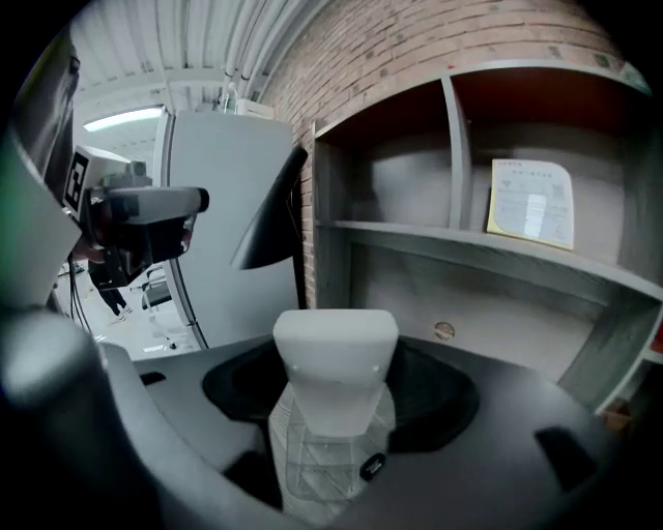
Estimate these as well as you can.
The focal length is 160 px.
Which is the closer of the two, the spot at pixel (274, 148) or the spot at pixel (196, 266)? the spot at pixel (196, 266)
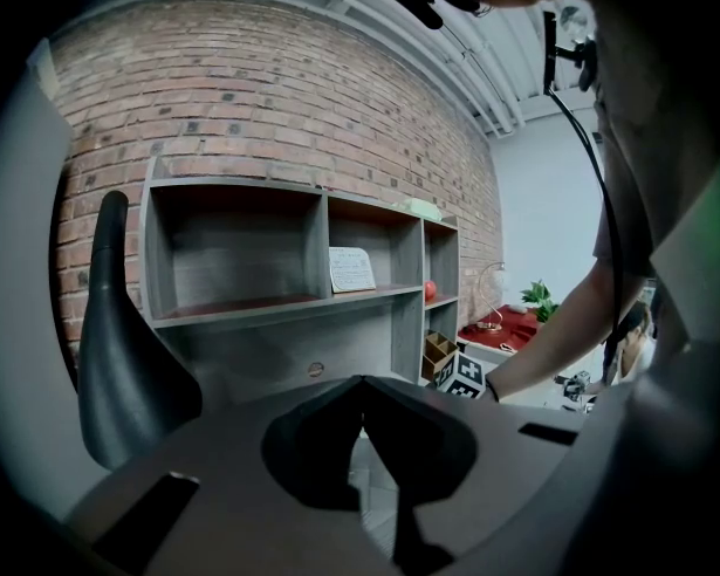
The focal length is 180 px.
Which is the closer of the two, the spot at pixel (226, 249) or the spot at pixel (473, 375)? the spot at pixel (473, 375)
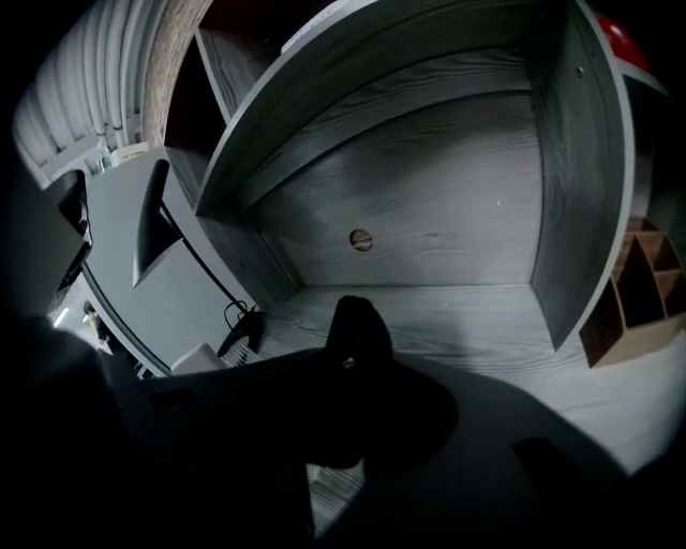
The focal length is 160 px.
Which is the closer of the two, the grey tabletop at (472, 322) or the spot at pixel (285, 152)? the grey tabletop at (472, 322)
